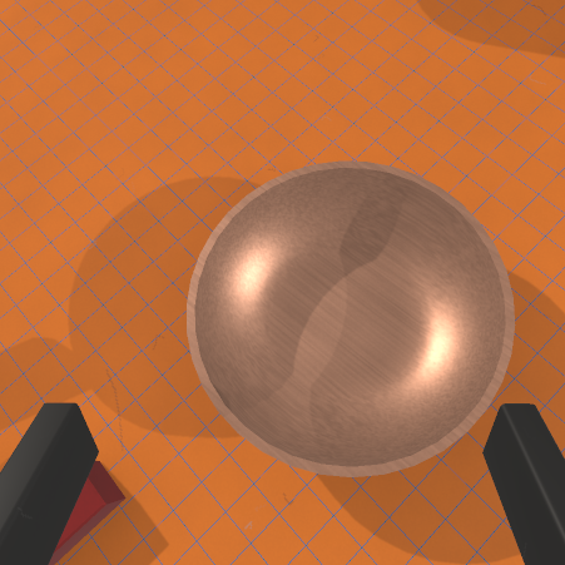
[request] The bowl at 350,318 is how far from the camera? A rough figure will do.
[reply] About 0.17 meters.
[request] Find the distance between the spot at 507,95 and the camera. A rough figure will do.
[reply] About 0.20 meters.
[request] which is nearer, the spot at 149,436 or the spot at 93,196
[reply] The spot at 149,436.
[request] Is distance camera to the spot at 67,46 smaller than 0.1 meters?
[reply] Nope.
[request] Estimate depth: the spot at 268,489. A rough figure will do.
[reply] About 0.16 meters.
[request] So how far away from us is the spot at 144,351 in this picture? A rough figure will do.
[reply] About 0.18 meters.
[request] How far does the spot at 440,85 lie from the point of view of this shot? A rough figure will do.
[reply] About 0.21 meters.
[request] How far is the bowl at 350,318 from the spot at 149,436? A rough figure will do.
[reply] About 0.09 meters.
